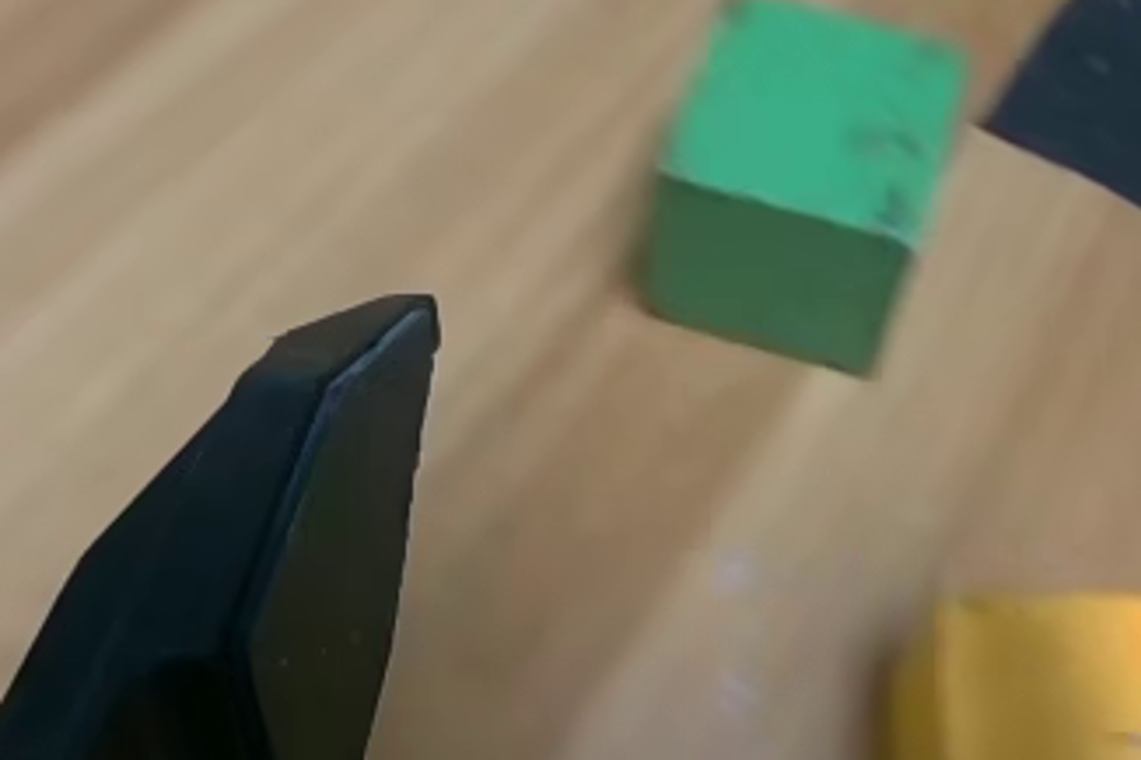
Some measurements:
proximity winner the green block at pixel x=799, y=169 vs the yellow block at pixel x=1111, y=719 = The yellow block.
